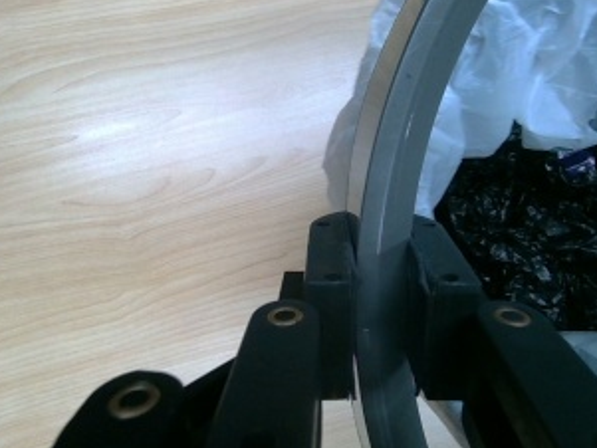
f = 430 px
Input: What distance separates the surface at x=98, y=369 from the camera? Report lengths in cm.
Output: 40.4 cm from the camera.
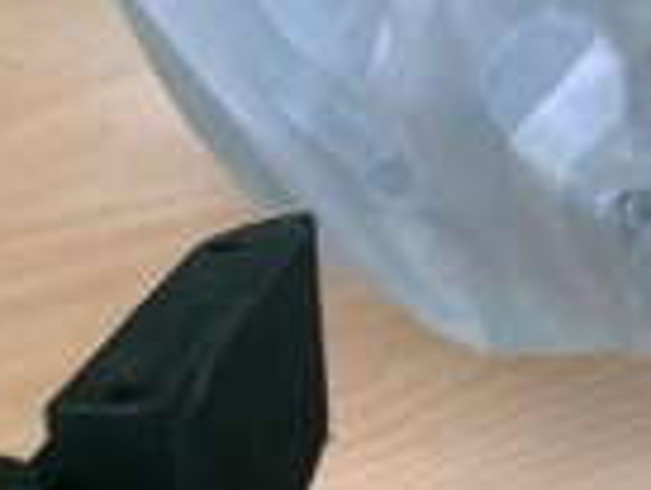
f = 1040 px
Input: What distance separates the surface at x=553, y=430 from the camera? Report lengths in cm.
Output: 35.8 cm from the camera.
